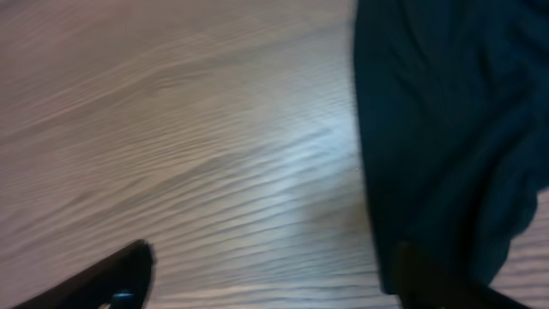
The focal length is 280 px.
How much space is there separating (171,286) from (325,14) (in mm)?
292

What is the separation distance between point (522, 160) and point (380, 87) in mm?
111

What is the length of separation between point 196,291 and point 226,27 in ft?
0.831

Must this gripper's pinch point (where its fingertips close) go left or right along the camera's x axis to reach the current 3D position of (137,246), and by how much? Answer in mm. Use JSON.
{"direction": "left", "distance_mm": 41}

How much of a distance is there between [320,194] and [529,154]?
15.0cm

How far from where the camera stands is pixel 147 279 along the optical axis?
92 mm

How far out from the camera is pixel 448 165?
208 mm

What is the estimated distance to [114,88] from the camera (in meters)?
0.296

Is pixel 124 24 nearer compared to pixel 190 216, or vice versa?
pixel 190 216

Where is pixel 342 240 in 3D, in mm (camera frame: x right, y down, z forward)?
(59, 73, 231)

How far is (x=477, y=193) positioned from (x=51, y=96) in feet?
1.423

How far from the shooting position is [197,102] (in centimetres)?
27.0

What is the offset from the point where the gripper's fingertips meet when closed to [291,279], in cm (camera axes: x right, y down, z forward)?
(1.7, 7.5, 14.6)

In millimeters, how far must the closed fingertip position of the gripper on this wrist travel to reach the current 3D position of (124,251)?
45

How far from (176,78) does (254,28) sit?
0.299ft

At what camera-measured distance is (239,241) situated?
0.254 meters

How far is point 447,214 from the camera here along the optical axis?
0.680 feet

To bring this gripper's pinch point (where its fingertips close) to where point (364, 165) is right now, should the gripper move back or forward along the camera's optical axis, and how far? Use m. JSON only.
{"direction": "forward", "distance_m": 0.132}

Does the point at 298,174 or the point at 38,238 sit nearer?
the point at 298,174

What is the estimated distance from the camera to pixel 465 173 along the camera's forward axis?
0.204m

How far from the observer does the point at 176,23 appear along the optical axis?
27.9 cm

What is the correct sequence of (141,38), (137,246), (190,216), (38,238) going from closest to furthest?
(137,246) < (190,216) < (141,38) < (38,238)

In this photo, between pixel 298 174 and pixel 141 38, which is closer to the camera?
pixel 298 174

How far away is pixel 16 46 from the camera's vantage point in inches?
13.21

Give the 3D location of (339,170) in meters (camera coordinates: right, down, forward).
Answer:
(0.056, 0.014, 0.233)

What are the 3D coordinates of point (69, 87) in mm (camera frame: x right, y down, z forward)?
(-229, -75, 312)

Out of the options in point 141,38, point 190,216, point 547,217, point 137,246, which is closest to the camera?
point 137,246
